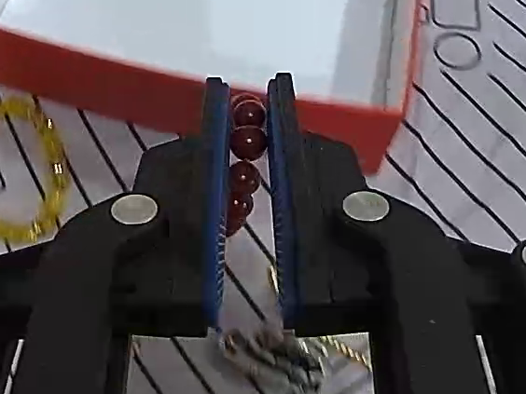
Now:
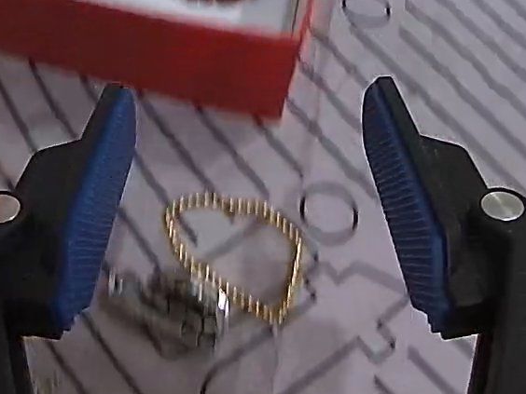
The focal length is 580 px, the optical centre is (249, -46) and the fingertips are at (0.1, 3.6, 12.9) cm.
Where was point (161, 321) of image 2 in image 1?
[269, 373]
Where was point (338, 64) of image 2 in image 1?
[431, 112]
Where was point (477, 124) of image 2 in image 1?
out of view
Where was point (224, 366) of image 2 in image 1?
out of view
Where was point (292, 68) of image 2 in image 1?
[396, 122]
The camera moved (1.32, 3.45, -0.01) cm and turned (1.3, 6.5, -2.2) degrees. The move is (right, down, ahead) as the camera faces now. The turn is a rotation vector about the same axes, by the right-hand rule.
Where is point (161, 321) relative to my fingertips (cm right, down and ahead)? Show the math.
Match in image 1: (269, 373)
Lens distortion: too large to triangulate
Depth by eye: about 18.2 cm
Right of the camera: about -3.3 cm
Down from the camera: about 13.6 cm
From the fingertips = (right, down, depth) - fingertips = (-3.3, 13.6, 18.2) - (0.1, 3.6, 12.9) = (-3.4, 10.0, 5.3) cm
Would closing now pinch that exact spot? no
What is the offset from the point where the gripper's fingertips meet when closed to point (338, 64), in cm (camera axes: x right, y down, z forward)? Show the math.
Match in image 1: (431, 112)
Lens distortion: too large to triangulate
Depth by eye: about 28.1 cm
Right of the camera = (x - centre x) * depth / focal length = (338 - 249) * 28.1 / 580 = 4.3 cm
Down from the camera = (y - centre y) * depth / focal length = (64 - (-46)) * 28.1 / 580 = 5.3 cm
From the fingertips = (right, down, depth) - fingertips = (4.3, 5.3, 28.1) - (0.1, 3.6, 12.9) = (4.2, 1.7, 15.2) cm
Would closing now pinch that exact spot? no
